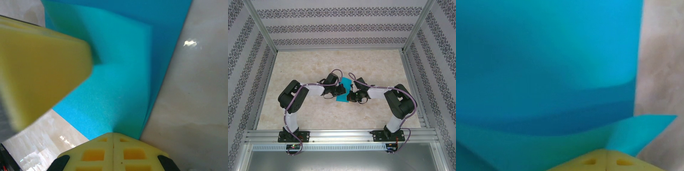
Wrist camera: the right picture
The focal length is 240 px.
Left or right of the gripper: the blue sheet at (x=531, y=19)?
Left
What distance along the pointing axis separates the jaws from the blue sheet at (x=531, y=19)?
8 millimeters
